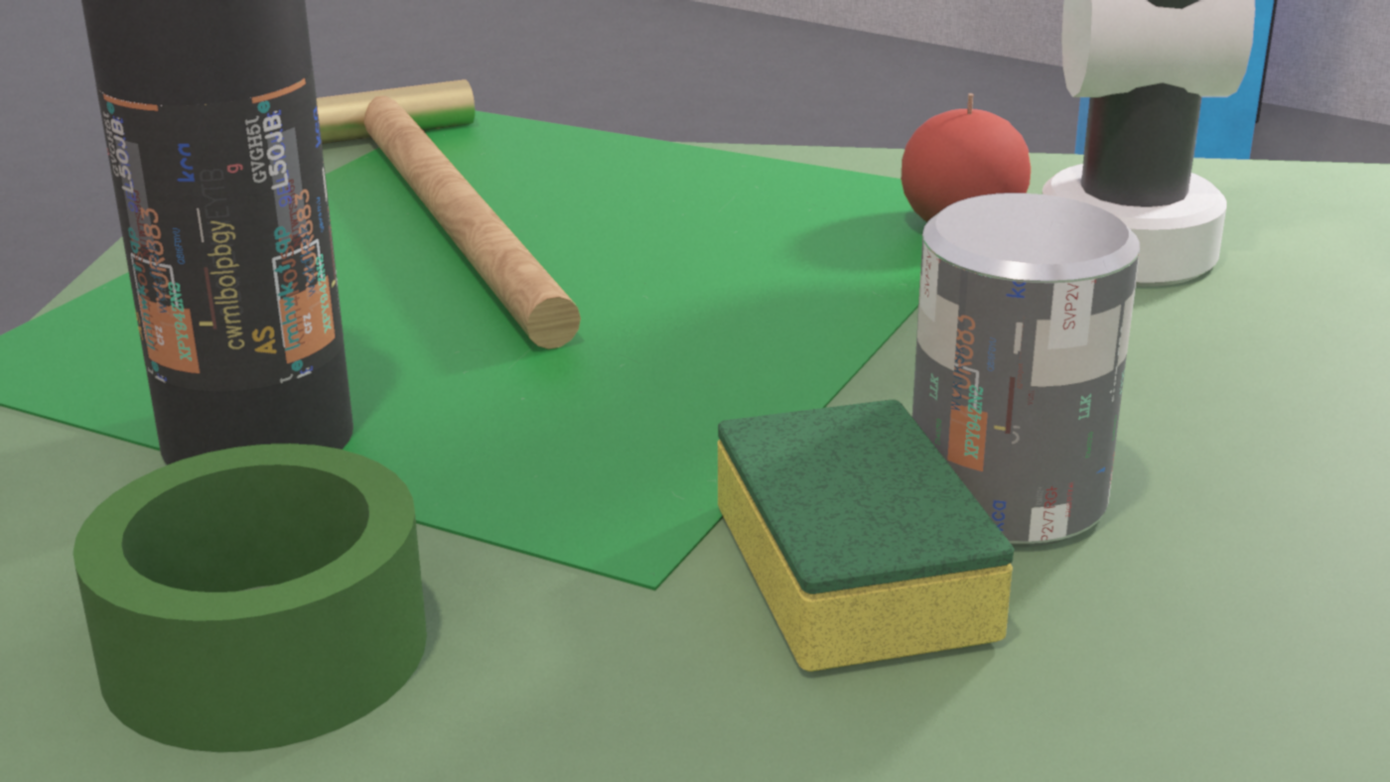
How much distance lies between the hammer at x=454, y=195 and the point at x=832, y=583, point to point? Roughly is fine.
Around 0.40 metres.
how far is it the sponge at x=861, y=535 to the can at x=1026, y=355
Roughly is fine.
Approximately 0.09 metres.
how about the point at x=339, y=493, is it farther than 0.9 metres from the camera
No.
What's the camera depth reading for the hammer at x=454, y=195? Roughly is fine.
Roughly 0.85 metres.
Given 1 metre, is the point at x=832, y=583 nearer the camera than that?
Yes.
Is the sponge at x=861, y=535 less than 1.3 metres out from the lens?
Yes.
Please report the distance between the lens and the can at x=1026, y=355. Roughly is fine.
0.56 metres from the camera.
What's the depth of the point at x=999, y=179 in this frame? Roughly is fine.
I'd estimate 0.83 metres.
